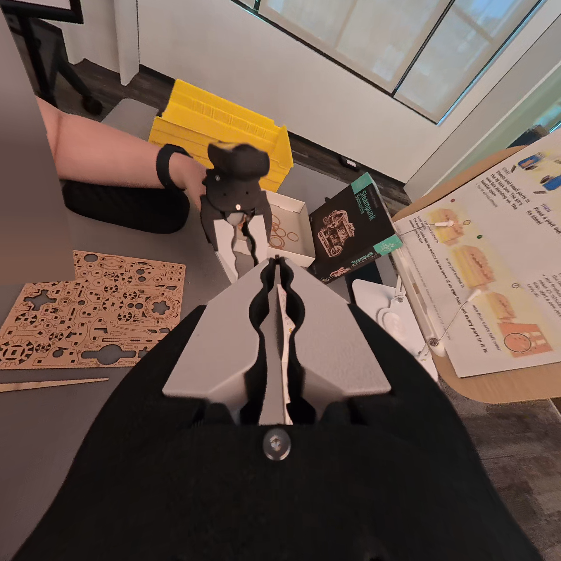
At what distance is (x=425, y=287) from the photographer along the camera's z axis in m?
0.369

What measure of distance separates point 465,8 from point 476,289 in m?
3.254

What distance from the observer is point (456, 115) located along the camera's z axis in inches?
104.96

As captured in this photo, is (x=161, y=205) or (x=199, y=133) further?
(x=199, y=133)

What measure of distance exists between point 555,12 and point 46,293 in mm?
3967

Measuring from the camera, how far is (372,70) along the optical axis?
2358 mm

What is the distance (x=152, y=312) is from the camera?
13.06 inches

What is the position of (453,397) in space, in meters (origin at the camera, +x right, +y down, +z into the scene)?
(1.065, 0.719, 1.456)

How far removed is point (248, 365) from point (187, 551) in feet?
0.125

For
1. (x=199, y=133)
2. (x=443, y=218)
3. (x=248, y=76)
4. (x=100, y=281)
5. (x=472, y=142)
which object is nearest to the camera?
(x=100, y=281)

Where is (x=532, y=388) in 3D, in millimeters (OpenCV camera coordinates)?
(273, 117, 256)

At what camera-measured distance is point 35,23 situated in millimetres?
1876

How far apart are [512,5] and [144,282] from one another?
3.708m

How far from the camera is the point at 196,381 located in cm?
6.7

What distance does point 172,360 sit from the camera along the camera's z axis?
0.073 m

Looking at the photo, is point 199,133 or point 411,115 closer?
point 199,133

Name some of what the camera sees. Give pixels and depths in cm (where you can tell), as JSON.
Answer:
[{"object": "instruction board", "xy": [485, 288], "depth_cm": 31.7}, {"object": "tiny dark wooden stub", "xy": [277, 257]}, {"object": "laser-cut wooden sheet", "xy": [91, 309], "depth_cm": 30.2}, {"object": "black kit box", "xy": [352, 227], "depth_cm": 45.8}, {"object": "thin wooden stick", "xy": [51, 383], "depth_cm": 24.9}, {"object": "yellow bin", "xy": [221, 133]}]

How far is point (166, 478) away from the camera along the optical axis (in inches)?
1.78
